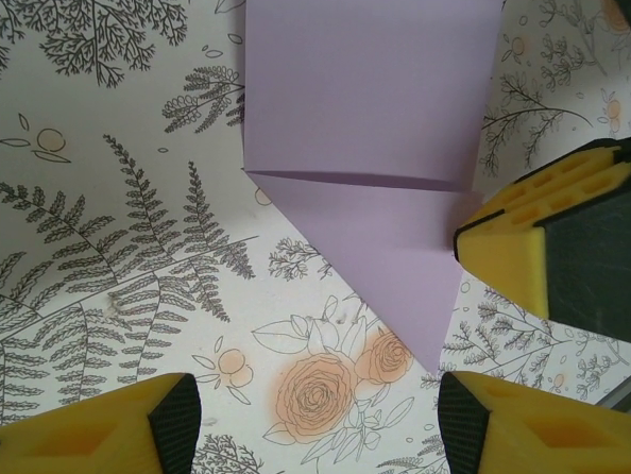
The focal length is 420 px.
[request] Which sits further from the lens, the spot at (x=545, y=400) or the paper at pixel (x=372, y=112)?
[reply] The paper at pixel (x=372, y=112)
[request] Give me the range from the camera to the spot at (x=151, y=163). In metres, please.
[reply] 0.142 m
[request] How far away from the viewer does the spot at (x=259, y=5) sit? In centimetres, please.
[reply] 15.3 cm
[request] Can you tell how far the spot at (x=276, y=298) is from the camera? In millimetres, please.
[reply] 169 mm
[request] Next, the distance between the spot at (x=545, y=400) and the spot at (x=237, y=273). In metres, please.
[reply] 0.113 m
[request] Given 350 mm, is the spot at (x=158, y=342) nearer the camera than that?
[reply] Yep
